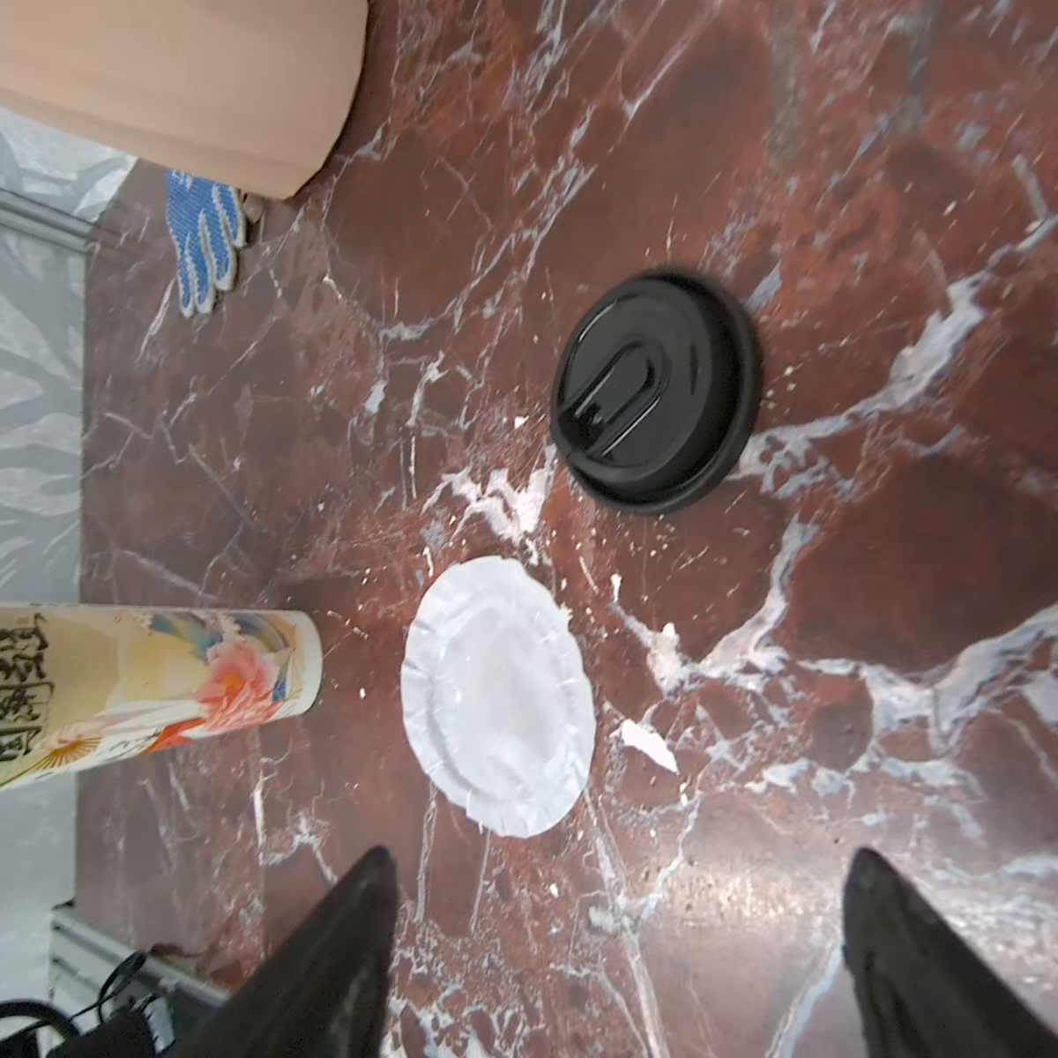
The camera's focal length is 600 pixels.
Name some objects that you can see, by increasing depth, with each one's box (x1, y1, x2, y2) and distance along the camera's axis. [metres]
1. black plastic cup lid: [551, 270, 760, 515], 0.216 m
2. white paper lid: [401, 557, 595, 837], 0.268 m
3. blue white glove: [166, 170, 246, 317], 0.488 m

